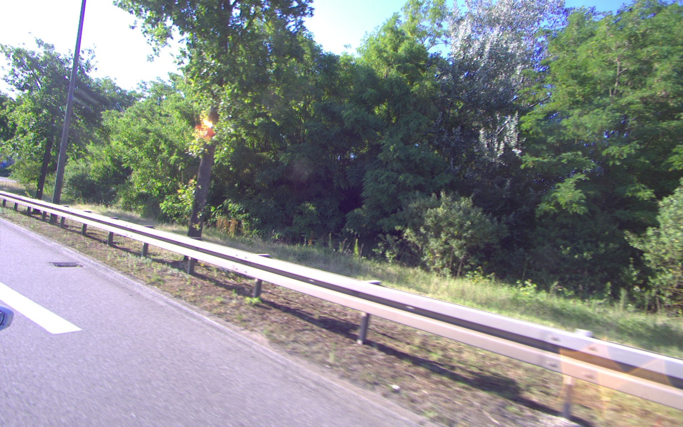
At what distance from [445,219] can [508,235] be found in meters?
3.35

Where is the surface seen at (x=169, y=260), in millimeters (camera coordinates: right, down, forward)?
(-3855, 804, 7778)

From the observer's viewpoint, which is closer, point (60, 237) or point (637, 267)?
point (60, 237)

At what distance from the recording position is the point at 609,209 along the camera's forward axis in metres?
13.1

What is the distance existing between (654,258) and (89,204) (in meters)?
29.4

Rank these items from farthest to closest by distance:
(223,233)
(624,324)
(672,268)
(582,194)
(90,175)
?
(90,175), (223,233), (582,194), (672,268), (624,324)

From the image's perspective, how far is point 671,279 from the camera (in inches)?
360

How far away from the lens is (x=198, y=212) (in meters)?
7.45

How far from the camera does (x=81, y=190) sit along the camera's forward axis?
2510 cm

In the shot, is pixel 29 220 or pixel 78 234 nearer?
pixel 78 234

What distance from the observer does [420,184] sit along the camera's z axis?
1293 cm

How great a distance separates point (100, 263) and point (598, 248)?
43.3 feet

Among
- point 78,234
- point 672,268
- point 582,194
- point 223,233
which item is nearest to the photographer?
point 672,268

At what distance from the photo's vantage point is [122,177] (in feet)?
84.5

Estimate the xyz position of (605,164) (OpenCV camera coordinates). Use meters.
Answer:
(8.32, -1.79, 11.13)

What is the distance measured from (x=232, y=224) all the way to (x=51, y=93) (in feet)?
26.3

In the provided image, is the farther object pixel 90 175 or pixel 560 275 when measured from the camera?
pixel 90 175

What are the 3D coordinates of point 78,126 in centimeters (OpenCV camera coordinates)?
(-1173, -413, 1555)

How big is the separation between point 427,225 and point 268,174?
754cm

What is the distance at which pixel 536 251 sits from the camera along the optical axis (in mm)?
11439

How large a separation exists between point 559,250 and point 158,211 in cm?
1938

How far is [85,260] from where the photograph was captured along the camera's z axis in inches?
286

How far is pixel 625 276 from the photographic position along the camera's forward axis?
9.98m
